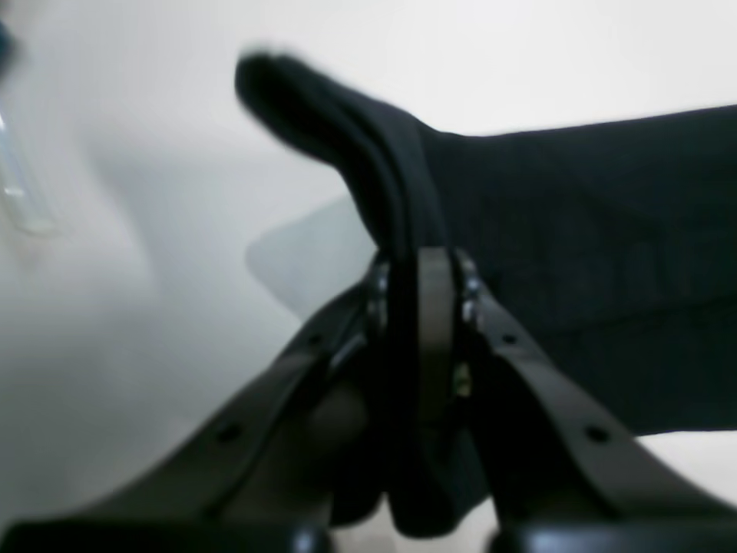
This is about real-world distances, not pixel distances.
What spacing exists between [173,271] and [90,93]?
0.380 feet

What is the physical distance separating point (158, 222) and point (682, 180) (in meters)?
0.26

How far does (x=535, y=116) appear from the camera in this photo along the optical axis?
219mm

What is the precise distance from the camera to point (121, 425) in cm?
22.4

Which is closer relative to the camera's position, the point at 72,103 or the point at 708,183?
the point at 708,183

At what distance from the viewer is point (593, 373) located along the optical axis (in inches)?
6.72

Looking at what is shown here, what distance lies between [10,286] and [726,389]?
35.9 cm

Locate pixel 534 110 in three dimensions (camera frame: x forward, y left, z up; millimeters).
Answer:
(219, -91, 90)

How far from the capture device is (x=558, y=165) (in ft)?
0.59

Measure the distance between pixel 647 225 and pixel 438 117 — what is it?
0.12m

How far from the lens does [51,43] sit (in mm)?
259

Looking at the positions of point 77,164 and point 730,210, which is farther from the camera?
point 77,164

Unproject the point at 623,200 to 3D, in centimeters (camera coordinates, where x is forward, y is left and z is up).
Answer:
(17.5, -11.5, 3.4)

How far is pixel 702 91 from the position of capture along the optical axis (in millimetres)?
209

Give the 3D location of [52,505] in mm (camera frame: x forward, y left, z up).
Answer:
(222, 156, -114)

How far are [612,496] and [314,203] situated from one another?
20.1 cm

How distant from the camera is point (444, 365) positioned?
0.317 ft

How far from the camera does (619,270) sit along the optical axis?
6.70 inches

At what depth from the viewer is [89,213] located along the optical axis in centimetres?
24.2

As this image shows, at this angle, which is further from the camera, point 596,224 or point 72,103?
point 72,103

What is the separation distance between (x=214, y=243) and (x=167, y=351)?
60 mm
